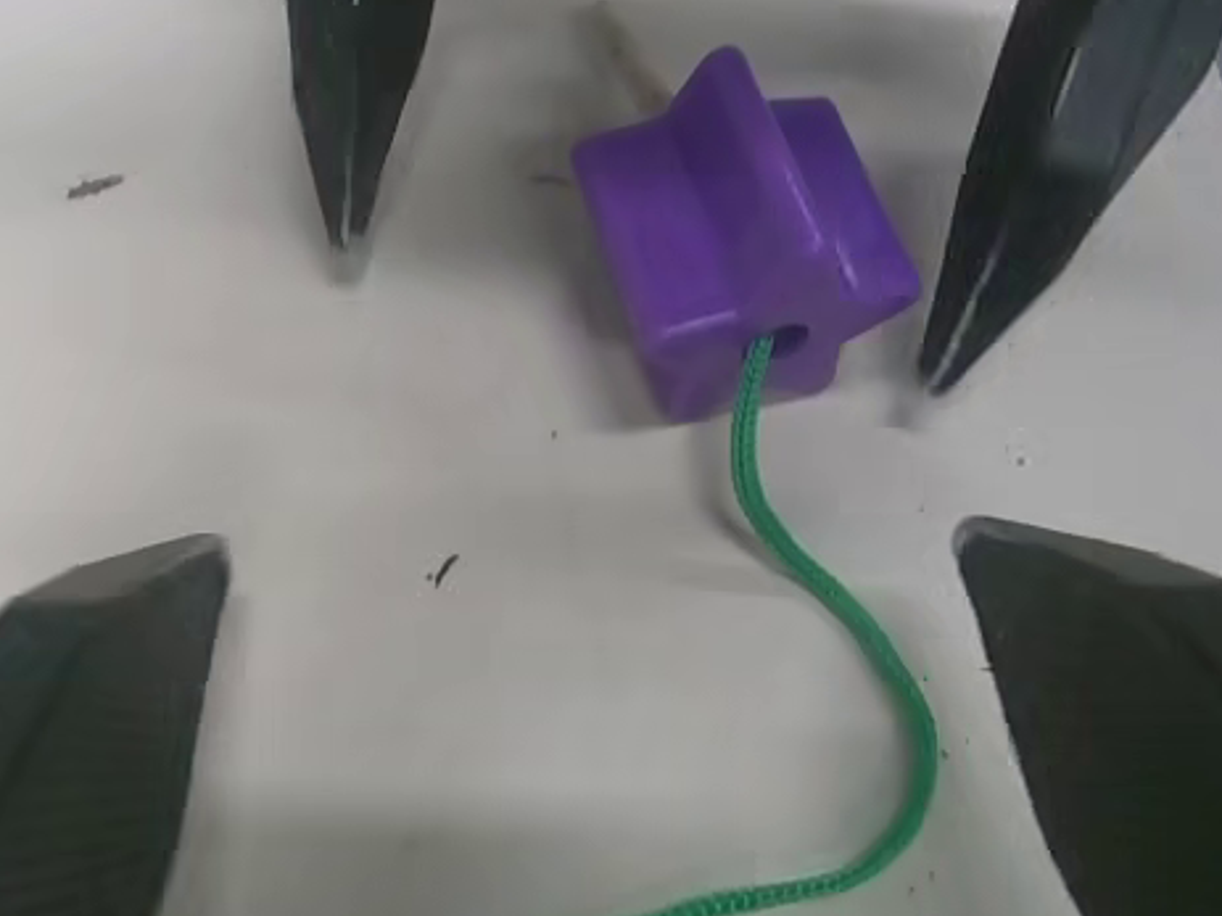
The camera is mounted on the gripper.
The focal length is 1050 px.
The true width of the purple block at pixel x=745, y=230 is 3.2 cm.
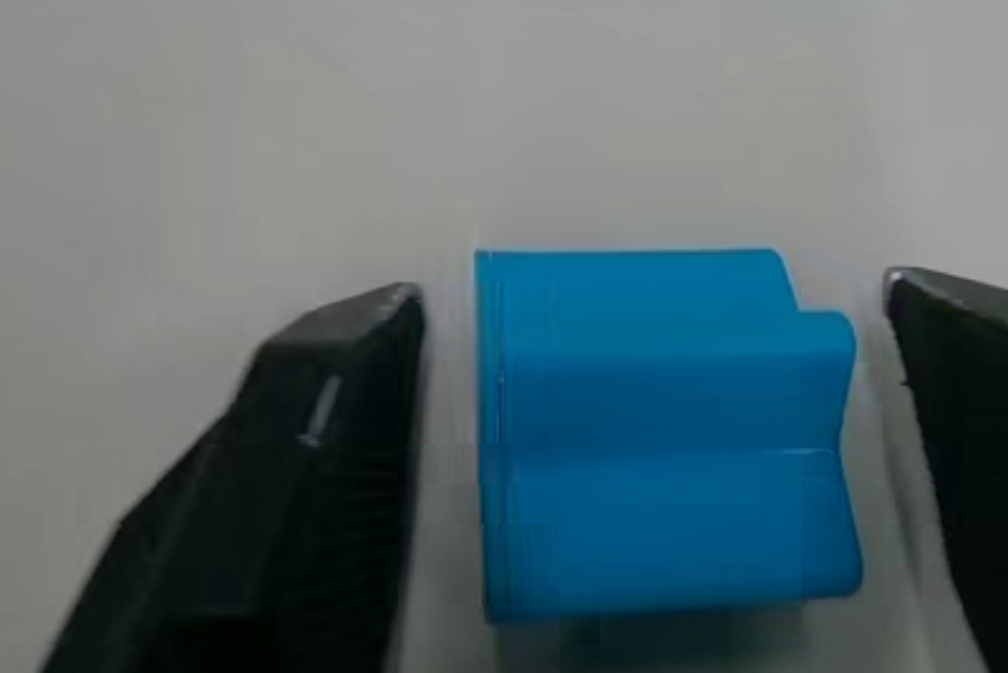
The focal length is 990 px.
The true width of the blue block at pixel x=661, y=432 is 3.1 cm.
